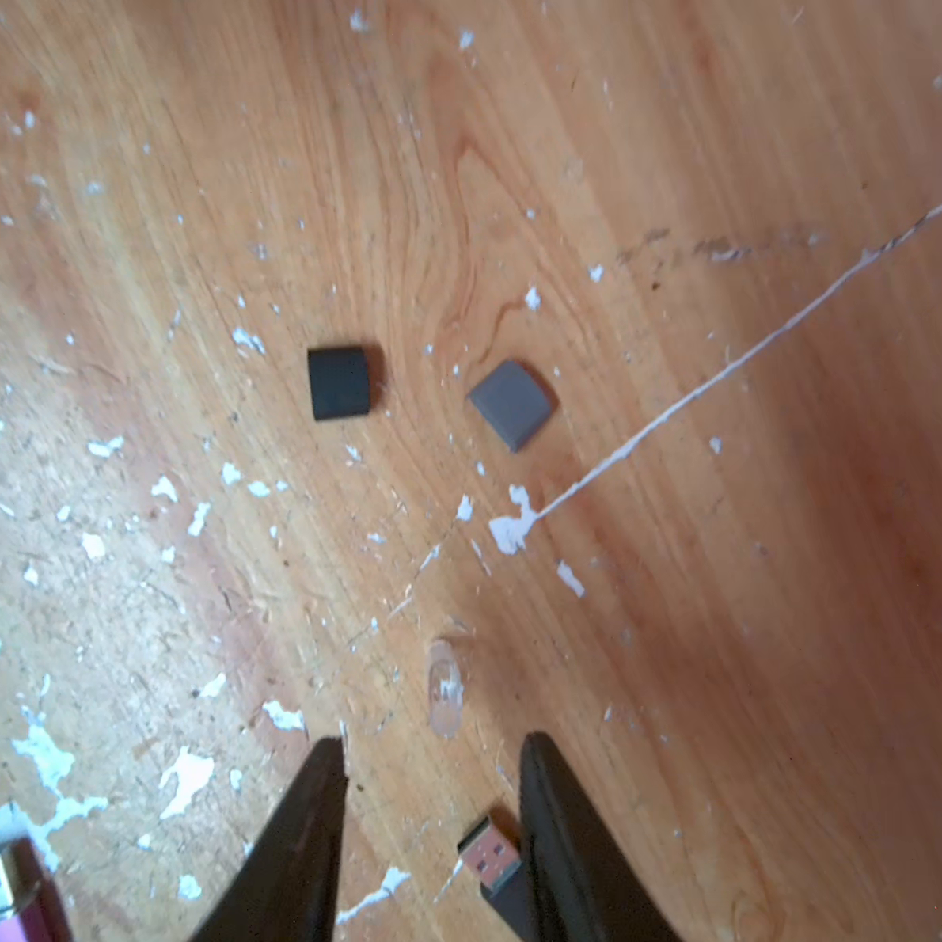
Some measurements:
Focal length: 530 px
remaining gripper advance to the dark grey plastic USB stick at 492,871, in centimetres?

2.0 cm

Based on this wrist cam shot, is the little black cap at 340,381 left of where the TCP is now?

Yep

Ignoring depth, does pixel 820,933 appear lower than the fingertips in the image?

Yep

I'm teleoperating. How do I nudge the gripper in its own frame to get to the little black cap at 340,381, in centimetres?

2.5 cm left, 4.5 cm up and 6.6 cm forward

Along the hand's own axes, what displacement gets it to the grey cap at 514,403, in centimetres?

1.9 cm right, 3.9 cm up and 6.9 cm forward

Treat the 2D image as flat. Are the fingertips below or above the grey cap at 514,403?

Below

